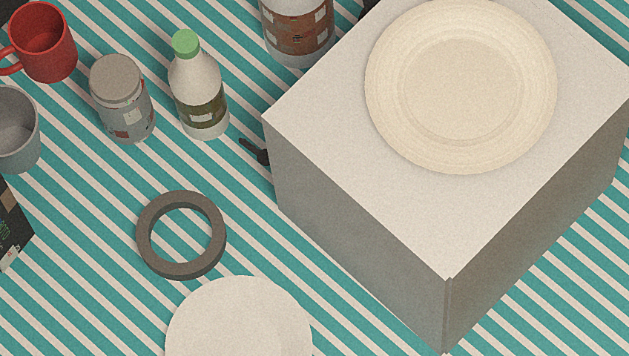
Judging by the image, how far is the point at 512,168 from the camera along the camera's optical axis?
6.615ft

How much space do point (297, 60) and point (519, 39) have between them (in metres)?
0.40

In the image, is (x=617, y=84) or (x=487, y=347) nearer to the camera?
(x=617, y=84)

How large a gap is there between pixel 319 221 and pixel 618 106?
37.9 centimetres

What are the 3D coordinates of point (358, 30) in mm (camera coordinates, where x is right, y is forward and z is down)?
(47, 2076, -157)

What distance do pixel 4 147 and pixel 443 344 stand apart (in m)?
0.59

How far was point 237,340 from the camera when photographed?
227.6 cm

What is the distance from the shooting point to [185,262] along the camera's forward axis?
7.512 feet

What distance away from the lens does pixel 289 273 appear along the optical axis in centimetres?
230.5

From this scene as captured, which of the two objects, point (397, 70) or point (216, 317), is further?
point (216, 317)

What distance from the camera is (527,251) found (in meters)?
2.20

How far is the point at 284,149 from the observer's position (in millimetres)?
2080

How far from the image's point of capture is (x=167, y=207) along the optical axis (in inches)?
91.44

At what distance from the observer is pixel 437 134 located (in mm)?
2028

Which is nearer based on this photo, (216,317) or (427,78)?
(427,78)

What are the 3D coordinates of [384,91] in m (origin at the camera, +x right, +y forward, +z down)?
(0.073, 2.039, -0.090)

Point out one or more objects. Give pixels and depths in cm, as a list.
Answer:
- key [257,151]: 235.5 cm
- jar [122,99]: 223.5 cm

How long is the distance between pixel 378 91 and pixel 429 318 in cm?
28.1
